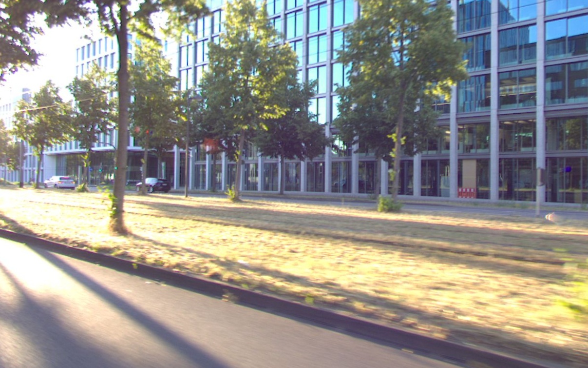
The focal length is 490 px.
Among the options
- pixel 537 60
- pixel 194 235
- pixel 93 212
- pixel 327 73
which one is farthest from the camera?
pixel 327 73

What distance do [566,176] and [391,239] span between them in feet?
107

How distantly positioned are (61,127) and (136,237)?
43.8 metres

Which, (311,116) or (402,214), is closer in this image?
(402,214)

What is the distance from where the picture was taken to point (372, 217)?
1728cm

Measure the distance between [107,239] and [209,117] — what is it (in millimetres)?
39897

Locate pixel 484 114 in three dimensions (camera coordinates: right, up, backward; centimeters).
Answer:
(1616, 567, -3991)

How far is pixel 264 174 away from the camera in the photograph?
63.0 metres

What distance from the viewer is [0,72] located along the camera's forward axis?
635 inches

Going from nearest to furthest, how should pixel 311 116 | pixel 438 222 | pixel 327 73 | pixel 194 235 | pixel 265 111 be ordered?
pixel 194 235 → pixel 438 222 → pixel 265 111 → pixel 311 116 → pixel 327 73

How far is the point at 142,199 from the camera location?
97.4ft

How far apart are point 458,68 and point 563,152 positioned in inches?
1022

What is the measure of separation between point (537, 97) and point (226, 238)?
33783mm

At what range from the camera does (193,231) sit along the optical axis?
41.4ft

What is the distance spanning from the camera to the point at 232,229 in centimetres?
1284

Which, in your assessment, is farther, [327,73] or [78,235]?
[327,73]

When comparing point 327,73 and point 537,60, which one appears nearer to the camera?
point 537,60

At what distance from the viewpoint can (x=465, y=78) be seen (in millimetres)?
16373

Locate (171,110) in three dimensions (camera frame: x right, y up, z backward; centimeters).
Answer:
(-771, 456, -3142)

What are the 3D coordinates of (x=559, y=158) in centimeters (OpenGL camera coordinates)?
(2129, 194, -3731)

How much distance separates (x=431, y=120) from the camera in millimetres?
32687

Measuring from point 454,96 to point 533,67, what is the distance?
2244cm

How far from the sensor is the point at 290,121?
40345mm
